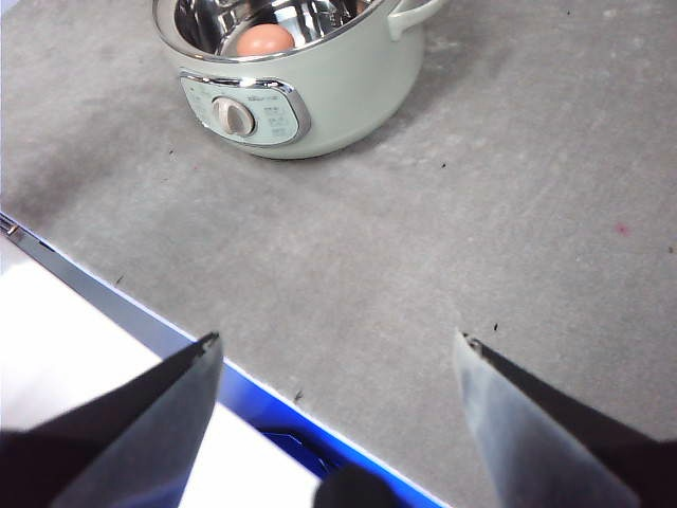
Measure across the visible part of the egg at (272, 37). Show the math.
Real size: about 5.5 cm
Opposite edges: (237, 43), (291, 35)
Size in pixels = sqrt((291 - 237)^2 + (43 - 35)^2) = 55 px
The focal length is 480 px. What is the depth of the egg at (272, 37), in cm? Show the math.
Depth = focal length * real size / size in pixels = 480 * 5.5 / 55 = 48.0 cm
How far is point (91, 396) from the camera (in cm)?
39.9
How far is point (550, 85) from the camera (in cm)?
46.8
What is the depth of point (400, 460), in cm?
33.3
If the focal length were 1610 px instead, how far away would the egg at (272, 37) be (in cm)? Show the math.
Depth = focal length * real size / size in pixels = 1610 * 5.5 / 55 = 161.0 cm
